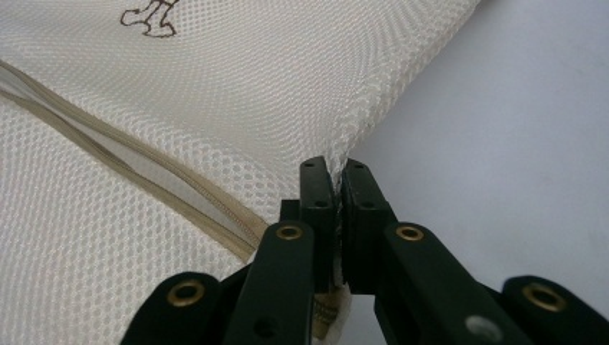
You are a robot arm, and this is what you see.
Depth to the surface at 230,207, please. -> I'd say 11.5 cm.
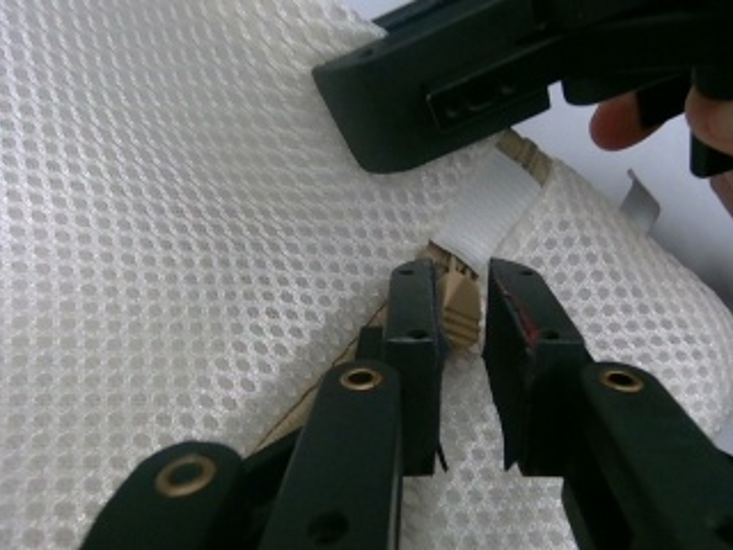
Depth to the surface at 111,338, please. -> I'd say 11.9 cm.
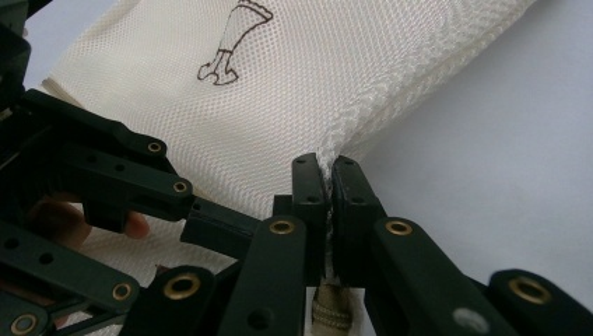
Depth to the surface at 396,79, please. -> I'd say 12.3 cm.
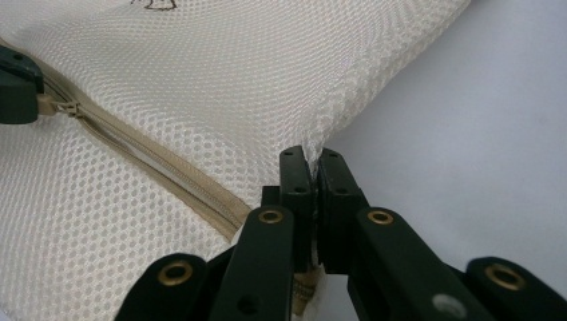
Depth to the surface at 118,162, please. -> I'd say 13.6 cm.
